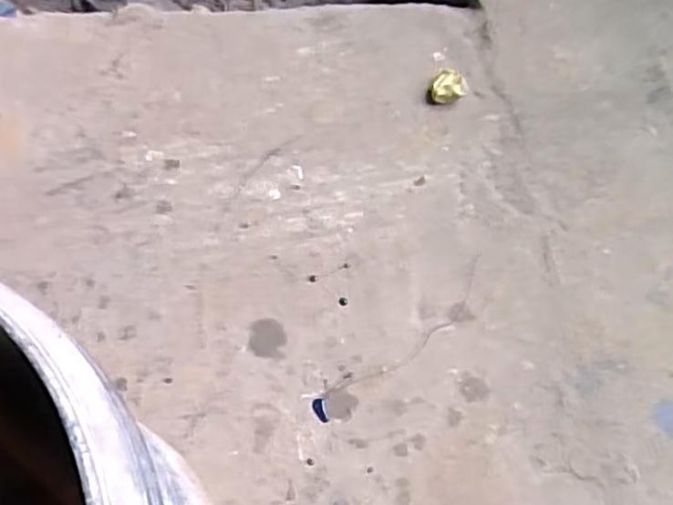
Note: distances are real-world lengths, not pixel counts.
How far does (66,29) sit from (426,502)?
68.4 cm

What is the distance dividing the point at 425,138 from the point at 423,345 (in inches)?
9.24

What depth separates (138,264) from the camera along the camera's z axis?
66.3 cm

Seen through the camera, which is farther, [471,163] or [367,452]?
[471,163]

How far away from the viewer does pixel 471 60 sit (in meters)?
0.766

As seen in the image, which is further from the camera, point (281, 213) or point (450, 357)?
point (281, 213)

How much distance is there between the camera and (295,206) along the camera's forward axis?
27.18 inches

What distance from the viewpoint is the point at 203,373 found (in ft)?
2.024

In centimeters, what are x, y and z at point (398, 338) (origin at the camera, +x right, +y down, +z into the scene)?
(6.0, 8.2, 63.0)

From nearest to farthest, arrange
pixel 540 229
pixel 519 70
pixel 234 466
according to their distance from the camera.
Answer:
pixel 234 466 → pixel 540 229 → pixel 519 70

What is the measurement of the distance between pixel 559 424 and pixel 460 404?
0.090 m

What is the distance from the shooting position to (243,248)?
0.669 metres

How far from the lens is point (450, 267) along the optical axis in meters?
0.658

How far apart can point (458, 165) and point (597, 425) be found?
29.4cm

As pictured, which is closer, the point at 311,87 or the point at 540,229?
the point at 540,229

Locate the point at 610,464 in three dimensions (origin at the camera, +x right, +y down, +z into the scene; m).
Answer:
(0.242, 0.187, 0.580)

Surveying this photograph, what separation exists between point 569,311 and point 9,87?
66.1 cm

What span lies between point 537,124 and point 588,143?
0.058m

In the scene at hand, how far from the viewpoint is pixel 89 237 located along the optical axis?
0.679 meters

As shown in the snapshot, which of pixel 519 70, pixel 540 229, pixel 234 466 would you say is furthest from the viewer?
pixel 519 70

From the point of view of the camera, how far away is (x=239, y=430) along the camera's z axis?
0.596 metres

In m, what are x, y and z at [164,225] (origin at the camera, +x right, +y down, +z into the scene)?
(-0.178, -0.028, 0.682)

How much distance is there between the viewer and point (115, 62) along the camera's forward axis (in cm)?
77.1
